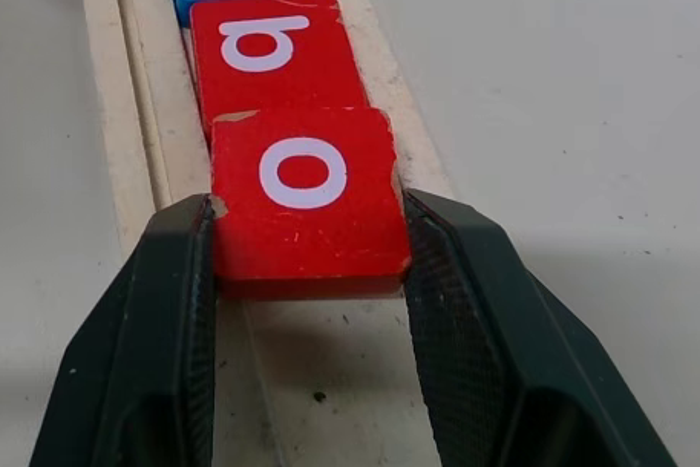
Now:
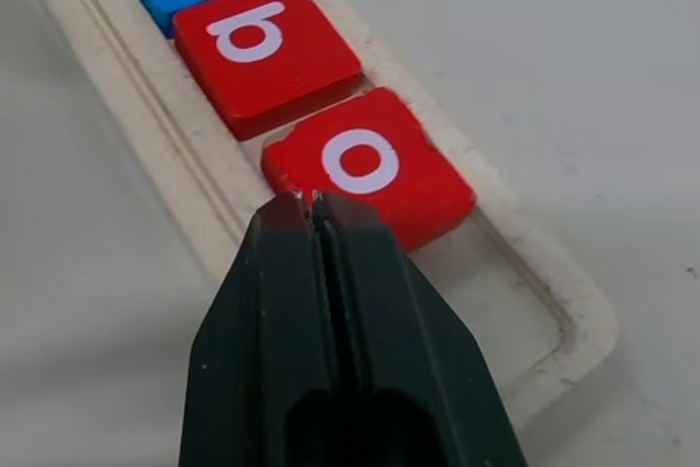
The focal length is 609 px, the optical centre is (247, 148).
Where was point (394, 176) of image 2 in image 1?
moved
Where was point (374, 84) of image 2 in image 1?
moved
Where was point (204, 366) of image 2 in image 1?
on the gripper
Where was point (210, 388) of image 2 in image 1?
on the gripper
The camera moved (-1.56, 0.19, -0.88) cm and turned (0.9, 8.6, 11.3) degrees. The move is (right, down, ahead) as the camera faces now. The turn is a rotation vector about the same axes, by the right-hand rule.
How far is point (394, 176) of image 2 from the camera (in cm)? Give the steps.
Same point in image 1: it moved, so can't triangulate
Estimated depth ≈ 10.6 cm
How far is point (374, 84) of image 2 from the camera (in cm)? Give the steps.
Same point in image 1: it moved, so can't triangulate
Estimated depth ≈ 12.2 cm
